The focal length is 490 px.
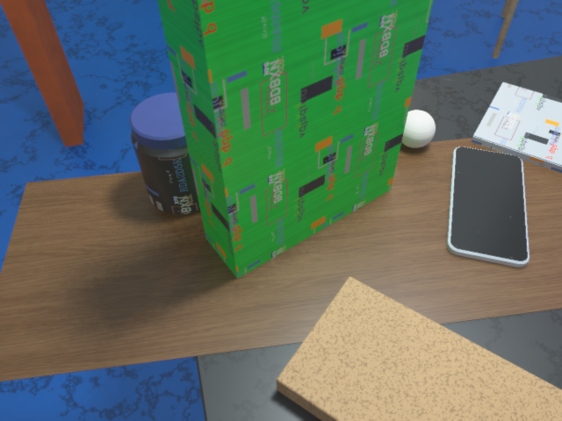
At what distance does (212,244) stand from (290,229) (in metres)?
0.079

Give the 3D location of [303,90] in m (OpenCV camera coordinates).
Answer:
(0.016, -0.086, 0.354)

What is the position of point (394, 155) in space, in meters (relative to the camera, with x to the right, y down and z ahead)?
(0.113, -0.055, 0.492)

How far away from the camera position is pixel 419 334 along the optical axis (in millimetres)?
399

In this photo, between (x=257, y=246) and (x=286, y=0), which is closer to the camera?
(x=286, y=0)

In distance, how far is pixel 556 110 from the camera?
607 mm

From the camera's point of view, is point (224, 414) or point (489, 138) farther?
point (489, 138)

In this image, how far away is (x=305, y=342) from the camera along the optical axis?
396 mm

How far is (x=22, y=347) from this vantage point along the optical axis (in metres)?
0.419

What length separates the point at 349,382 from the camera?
373mm

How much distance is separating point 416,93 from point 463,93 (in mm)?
61

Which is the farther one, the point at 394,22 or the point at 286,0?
the point at 394,22

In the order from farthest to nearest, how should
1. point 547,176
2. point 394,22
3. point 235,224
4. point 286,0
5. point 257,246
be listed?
point 547,176
point 257,246
point 235,224
point 394,22
point 286,0

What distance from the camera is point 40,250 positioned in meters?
0.487

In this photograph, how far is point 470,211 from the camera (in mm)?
502

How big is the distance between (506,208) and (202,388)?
344mm

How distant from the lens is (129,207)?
0.523 m

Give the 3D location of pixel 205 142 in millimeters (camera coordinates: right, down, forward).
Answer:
(-55, -49, 359)

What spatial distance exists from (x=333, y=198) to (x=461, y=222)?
5.25 inches

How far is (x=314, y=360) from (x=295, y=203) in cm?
13.6

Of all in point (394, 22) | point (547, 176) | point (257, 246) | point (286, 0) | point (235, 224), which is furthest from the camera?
point (547, 176)

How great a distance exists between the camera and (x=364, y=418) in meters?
0.356

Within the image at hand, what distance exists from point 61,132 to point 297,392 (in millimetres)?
1635
